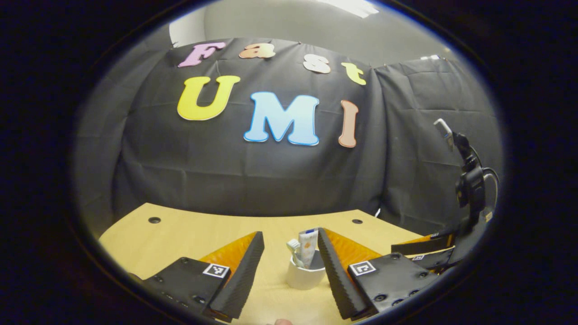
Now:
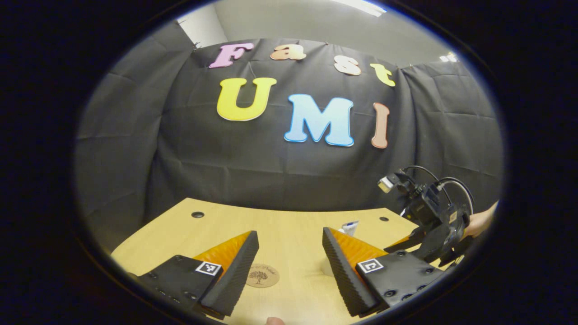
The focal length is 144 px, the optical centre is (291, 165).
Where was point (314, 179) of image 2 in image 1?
[276, 182]
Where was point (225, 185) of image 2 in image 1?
[183, 189]
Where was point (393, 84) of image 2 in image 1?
[364, 82]
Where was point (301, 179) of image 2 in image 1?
[263, 182]
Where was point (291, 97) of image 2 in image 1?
[253, 95]
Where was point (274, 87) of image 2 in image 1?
[237, 85]
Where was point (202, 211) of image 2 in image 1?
[159, 217]
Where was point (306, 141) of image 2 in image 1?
[267, 141]
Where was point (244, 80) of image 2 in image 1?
[208, 78]
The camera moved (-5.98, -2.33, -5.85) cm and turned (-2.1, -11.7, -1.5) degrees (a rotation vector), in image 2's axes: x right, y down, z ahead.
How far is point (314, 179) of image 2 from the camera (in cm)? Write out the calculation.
Match in image 1: (276, 182)
Lens distortion: small
With the camera's turn undone = (276, 182) rotated by (2.1, 11.7, 1.5) degrees = (305, 177)
Disparity in x = 305 - 314 = -9 px, too small to triangulate
Depth: about 89.2 cm
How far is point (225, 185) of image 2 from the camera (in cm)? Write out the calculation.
Match in image 1: (183, 189)
Lens distortion: too large to triangulate
Depth: about 79.1 cm
